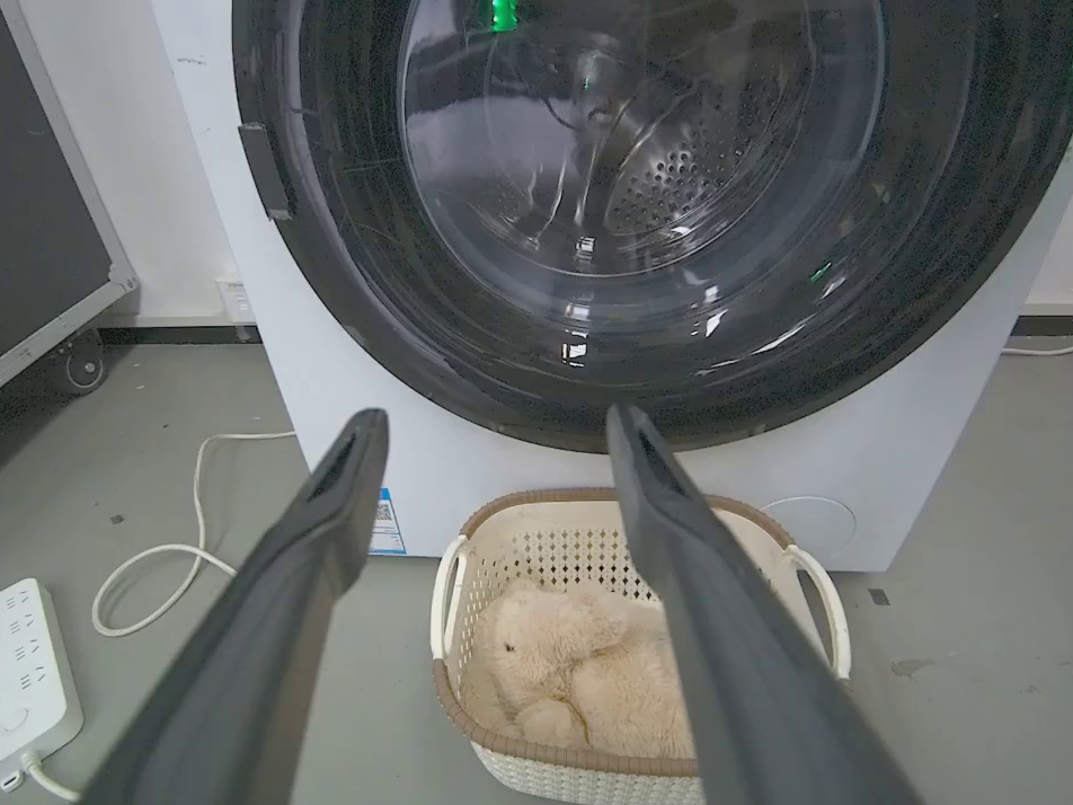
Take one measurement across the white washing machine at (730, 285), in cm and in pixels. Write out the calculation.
Real size ≈ 59.0 cm
Endpoints: (246, 285), (1030, 285)
Apparent size = 1030 − 246 = 784 px
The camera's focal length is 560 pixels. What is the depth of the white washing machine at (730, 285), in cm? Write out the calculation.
Depth = focal length × real size ÷ apparent size = 560 × 59.0 ÷ 784 = 42.1 cm
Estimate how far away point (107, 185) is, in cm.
100.6
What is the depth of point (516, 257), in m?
0.448
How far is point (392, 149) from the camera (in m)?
0.385
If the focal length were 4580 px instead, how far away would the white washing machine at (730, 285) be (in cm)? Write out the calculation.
Depth = focal length × real size ÷ apparent size = 4580 × 59.0 ÷ 784 = 344.7 cm
